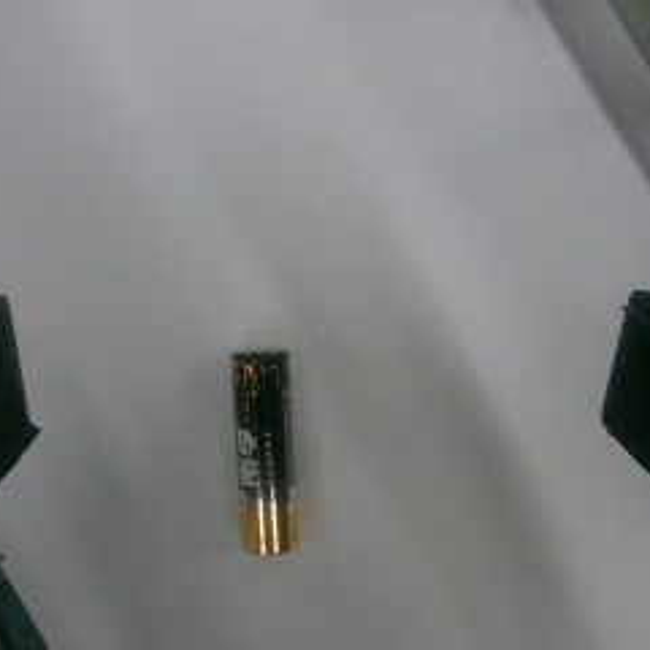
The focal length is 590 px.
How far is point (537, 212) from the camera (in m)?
0.144
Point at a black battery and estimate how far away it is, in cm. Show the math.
Pixel: (264, 453)
Opposite edges: (259, 354), (270, 554)
Apparent size = √((270 - 259)² + (554 - 354)²) = 200 px
Actual size ≈ 4.8 cm
Distance from the camera = focal length · actual size / apparent size = 590 · 4.8 / 200 = 14.2 cm
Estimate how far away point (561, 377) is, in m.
0.145
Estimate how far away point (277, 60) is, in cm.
14.8
